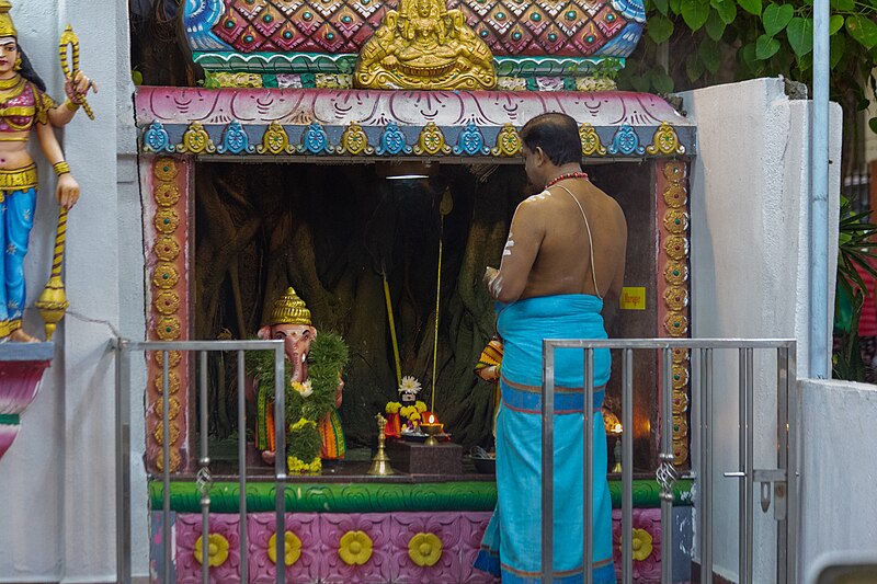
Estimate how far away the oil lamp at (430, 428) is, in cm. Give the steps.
Edges: (431, 411), (432, 445)
Real size: about 16.7 cm
Size in pixels = sqrt((432 - 431)^2 + (445 - 411)^2) = 34 px
Focal length: about 1290 px
Distance = focal length * real size / size in pixels = 1290 * 16.7 / 34 = 633.6 cm
